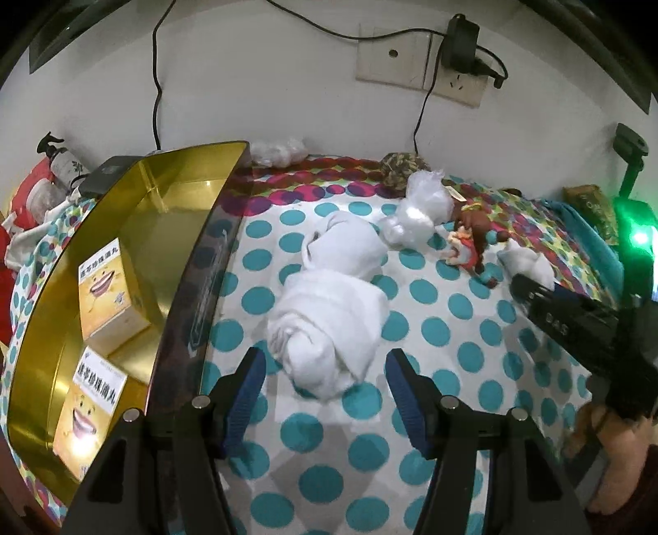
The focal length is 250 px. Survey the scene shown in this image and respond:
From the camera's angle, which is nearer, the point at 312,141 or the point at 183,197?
the point at 183,197

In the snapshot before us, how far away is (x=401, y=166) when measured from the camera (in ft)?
0.789

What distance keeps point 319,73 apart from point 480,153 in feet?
0.839

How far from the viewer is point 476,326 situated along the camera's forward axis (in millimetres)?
175

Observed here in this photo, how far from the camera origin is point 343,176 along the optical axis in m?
0.290

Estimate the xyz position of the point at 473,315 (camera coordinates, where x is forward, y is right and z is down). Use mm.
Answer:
(181, 122, 26)

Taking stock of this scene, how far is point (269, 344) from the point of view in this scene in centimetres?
13.2

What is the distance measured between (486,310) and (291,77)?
34.2 centimetres

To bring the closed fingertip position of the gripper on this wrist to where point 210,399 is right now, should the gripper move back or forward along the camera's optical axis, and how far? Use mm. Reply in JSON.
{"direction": "back", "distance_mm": 56}

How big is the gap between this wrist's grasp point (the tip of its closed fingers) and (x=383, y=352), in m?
0.052

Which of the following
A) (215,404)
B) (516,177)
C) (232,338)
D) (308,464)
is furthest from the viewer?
(516,177)

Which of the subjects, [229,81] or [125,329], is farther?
[229,81]

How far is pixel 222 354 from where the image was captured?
0.155m

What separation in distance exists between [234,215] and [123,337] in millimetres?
138

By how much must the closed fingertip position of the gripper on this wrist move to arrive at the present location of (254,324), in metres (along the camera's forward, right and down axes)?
(0.040, -0.049, -0.007)

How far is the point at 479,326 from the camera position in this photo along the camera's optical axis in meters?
0.175

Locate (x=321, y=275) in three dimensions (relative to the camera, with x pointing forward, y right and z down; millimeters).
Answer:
(143, -2, -5)

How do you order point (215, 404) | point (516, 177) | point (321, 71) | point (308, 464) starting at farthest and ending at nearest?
point (516, 177)
point (321, 71)
point (308, 464)
point (215, 404)

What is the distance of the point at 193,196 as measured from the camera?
25.2 cm

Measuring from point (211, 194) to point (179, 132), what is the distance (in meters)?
0.175

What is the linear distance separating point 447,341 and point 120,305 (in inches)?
9.20

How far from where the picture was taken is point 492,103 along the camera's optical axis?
0.221 metres

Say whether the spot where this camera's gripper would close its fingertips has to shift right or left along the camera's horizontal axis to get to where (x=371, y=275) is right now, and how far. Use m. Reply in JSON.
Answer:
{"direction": "right", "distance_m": 0.034}

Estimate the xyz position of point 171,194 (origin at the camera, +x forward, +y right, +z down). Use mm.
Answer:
(256, -190, -111)

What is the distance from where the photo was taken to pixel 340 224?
0.542ft

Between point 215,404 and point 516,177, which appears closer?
point 215,404

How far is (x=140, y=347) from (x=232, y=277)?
9.4 centimetres
